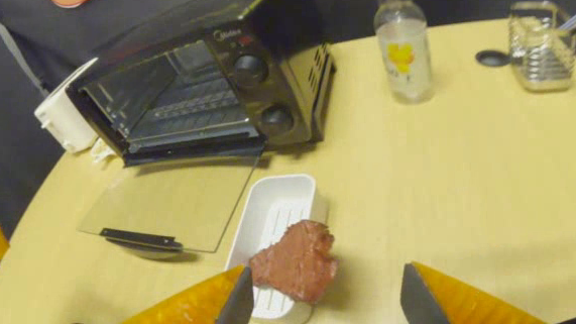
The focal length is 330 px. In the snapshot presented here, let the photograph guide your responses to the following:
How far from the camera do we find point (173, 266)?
0.36 m

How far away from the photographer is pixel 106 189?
0.55 metres

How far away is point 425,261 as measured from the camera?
0.25 meters

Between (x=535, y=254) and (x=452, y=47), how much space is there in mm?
406

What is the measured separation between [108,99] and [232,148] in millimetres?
240

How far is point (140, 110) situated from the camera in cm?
51.8

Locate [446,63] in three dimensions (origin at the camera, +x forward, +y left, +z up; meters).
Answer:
(0.437, -0.244, 0.174)

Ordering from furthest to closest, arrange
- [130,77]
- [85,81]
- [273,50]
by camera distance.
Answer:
[130,77], [85,81], [273,50]

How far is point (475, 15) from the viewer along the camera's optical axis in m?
0.55

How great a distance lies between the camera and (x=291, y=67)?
33.3 centimetres

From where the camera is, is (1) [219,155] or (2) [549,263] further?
(1) [219,155]

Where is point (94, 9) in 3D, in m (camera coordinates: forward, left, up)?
(0.701, 0.568, 0.475)

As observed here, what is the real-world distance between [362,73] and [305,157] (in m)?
0.21

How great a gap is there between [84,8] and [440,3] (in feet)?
3.11

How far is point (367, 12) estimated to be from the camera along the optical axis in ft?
2.03

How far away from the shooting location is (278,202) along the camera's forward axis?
1.127 ft

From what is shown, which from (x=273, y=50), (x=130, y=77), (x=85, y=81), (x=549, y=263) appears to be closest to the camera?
(x=549, y=263)

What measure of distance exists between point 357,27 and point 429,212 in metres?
0.54

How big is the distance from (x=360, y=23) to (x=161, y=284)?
2.207 feet

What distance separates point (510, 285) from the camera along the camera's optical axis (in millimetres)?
198

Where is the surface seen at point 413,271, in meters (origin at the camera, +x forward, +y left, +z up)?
(0.130, -0.055, -0.056)

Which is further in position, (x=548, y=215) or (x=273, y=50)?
(x=273, y=50)

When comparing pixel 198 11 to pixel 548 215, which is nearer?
pixel 548 215
